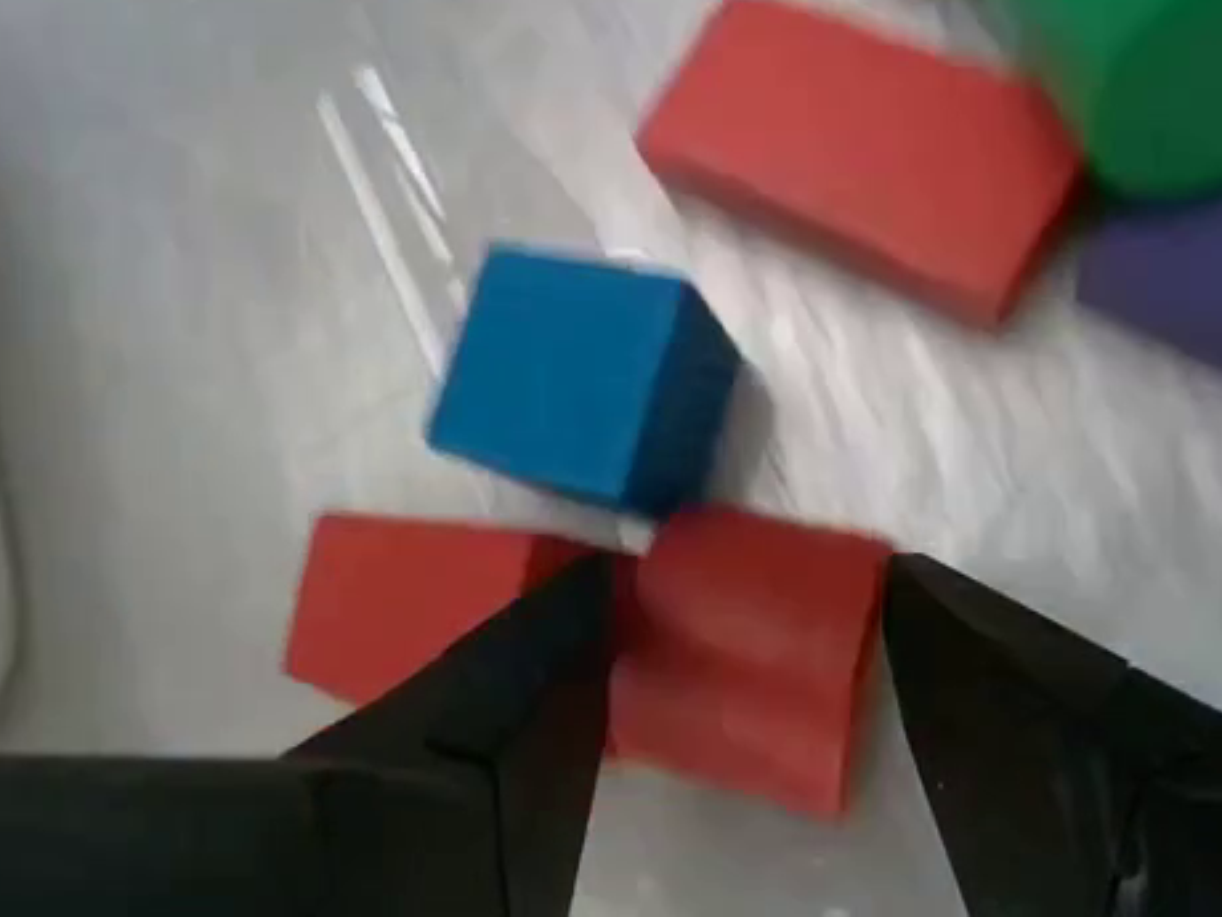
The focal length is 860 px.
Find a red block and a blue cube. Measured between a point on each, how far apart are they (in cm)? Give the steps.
Red block: pixel (870, 144), depth ≈ 11.9 cm
Blue cube: pixel (593, 370), depth ≈ 11.0 cm
Offset across the image ≈ 5.0 cm
Depth offset = 11.9 − 11.0 = 0.9 cm
Straight-line distance = √(offset across the image² + depth offset²) = √(5.0² + 0.9²) = 5.1 cm
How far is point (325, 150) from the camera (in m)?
0.17
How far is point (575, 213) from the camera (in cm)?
15.2
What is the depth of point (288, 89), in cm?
18.3
